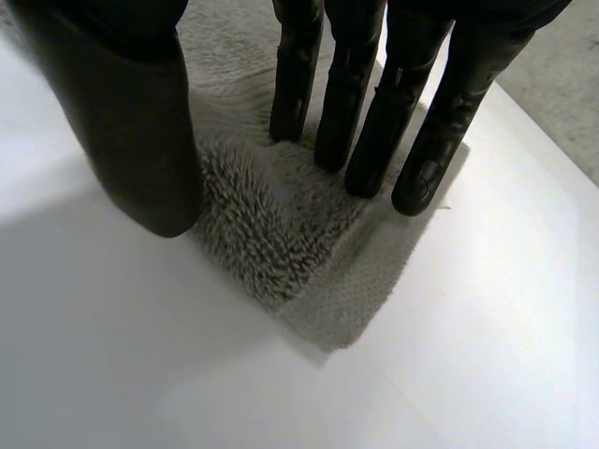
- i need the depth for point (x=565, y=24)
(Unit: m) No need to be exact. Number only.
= 0.47
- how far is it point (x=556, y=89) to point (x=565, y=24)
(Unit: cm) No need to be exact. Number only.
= 8
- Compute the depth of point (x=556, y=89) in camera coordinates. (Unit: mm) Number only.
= 502
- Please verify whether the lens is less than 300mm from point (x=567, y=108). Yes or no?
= no
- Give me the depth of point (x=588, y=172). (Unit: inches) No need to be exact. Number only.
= 20
